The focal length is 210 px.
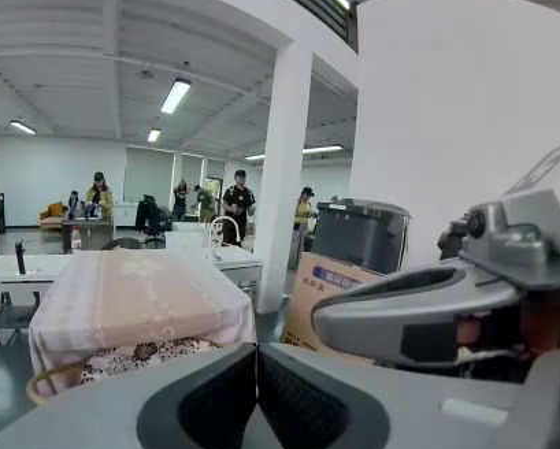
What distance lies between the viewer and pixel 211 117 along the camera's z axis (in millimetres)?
3766

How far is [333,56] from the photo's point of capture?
1740 millimetres

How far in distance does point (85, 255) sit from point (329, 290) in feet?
4.125

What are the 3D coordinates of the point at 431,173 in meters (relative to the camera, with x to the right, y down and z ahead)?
(1.251, -0.437, 1.520)

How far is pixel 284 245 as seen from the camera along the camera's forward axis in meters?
1.694

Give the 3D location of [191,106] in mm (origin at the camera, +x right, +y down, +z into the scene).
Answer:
(-1542, -2169, 3277)

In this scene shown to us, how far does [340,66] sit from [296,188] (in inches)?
54.90

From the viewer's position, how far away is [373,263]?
121.0 cm

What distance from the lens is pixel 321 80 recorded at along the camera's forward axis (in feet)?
6.614

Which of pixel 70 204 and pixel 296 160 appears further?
pixel 70 204

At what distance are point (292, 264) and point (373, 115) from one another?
2697 millimetres

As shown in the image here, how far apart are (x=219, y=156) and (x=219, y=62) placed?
284.0cm

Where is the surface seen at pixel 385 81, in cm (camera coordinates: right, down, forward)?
(107.4, -143.9, 178.9)

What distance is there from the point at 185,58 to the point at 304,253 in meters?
2.627

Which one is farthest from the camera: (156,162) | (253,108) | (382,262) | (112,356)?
(156,162)

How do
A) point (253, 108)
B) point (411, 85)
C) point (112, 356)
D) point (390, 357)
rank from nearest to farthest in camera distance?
point (390, 357) → point (112, 356) → point (411, 85) → point (253, 108)

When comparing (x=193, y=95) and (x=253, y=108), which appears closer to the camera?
(x=193, y=95)

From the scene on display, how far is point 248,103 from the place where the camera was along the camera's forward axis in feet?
9.879

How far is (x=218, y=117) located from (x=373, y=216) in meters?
3.599

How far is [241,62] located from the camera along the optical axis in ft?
7.009

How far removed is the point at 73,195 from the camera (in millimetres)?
3162

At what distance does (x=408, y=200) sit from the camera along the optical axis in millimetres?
1673
